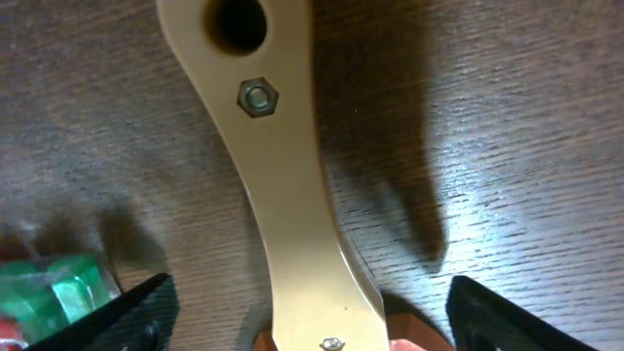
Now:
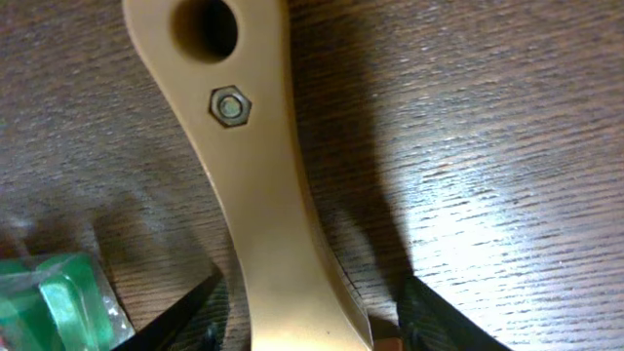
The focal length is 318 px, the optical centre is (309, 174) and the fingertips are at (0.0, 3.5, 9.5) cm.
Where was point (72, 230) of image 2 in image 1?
[78, 232]
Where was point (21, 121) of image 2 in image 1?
[28, 135]
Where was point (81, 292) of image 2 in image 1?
[90, 290]
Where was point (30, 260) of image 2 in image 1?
[40, 261]
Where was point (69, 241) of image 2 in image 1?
[75, 242]
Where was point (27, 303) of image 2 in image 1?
[42, 301]
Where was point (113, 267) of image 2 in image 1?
[117, 265]
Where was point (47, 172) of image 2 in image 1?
[53, 180]
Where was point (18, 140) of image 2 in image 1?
[25, 152]
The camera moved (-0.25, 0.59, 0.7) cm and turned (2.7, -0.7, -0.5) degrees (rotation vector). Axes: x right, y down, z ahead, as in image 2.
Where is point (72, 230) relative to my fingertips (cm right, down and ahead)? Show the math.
Same point in image 1: (78, 232)
Lens distortion: small
Corrected for the turn = (78, 232) rotated by (-2.7, 0.7, 0.5) degrees = (81, 245)
Disparity in y = 245 - 230 = 15 px
Pixels from centre = 245 - 174 = 71 px
Depth = (focal length × move down - pixels from centre × move ahead) / disparity = (318 × 0.59 - 71 × 0.7) / 15 = (187.62 - 49.7) / 15 = 137.92 / 15 = 9.2 cm
Right of the camera = (x - centre x) × depth / focal length = (72 - 309) × 9.2 / 318 = -6.9 cm
Down from the camera = (y - centre y) × depth / focal length = (230 - 174) × 9.2 / 318 = 1.6 cm
Offset = (right, down, depth) - fingertips = (-6.9, 1.6, 9.2) - (0.0, 3.5, 9.5) = (-6.9, -1.9, -0.3) cm
Is that point where the fingertips would close? no
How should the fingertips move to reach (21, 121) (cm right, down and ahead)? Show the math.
Same point in image 1: (28, 135)
Lens distortion: small
Corrected for the turn = (28, 135) rotated by (-2.7, 0.7, 0.5) degrees = (36, 148)
Disparity in y = 148 - 121 = 27 px
Pixels from centre = 148 - 174 = -26 px
Depth = (focal length × move down - pixels from centre × move ahead) / disparity = (318 × 0.59 - (-26) × 0.7) / 27 = (187.62 - (-18.2)) / 27 = 205.82 / 27 = 7.6 cm
Right of the camera = (x - centre x) × depth / focal length = (21 - 309) × 7.6 / 318 = -6.9 cm
Down from the camera = (y - centre y) × depth / focal length = (121 - 174) × 7.6 / 318 = -1.3 cm
Offset = (right, down, depth) - fingertips = (-6.9, -1.3, 7.6) - (0.0, 3.5, 9.5) = (-6.9, -4.8, -1.9) cm
Is that point where the fingertips would close? no
